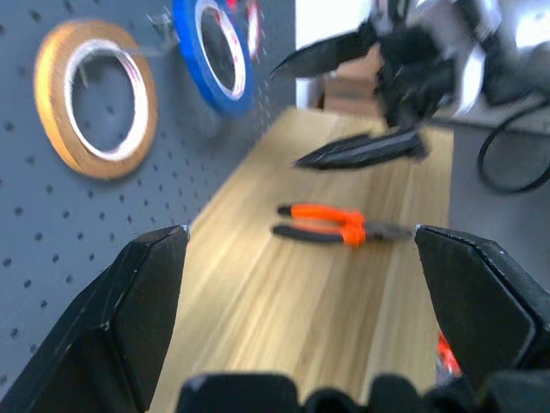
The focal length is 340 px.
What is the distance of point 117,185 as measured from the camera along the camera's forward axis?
0.269m

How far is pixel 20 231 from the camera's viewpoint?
20.7cm

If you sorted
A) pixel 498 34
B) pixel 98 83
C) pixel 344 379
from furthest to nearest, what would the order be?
1. pixel 344 379
2. pixel 98 83
3. pixel 498 34

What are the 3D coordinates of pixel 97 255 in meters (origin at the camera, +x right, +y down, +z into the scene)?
(-0.140, 0.036, 0.270)

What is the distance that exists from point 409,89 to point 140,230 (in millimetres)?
248

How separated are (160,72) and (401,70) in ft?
0.625

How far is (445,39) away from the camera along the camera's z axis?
0.183 metres

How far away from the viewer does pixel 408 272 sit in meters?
0.355

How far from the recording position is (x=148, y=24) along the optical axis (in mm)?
252

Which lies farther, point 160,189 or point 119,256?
point 160,189

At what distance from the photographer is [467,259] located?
0.079 metres

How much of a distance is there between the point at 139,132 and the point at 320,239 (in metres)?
0.216

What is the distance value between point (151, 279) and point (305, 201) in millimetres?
367

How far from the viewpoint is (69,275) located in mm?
249

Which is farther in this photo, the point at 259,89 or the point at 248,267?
the point at 259,89

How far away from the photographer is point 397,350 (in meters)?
0.297

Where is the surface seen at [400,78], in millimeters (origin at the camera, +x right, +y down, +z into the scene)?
(74, -77, 196)

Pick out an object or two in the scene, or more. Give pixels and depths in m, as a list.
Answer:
- pliers [335, 228]: 0.394 m
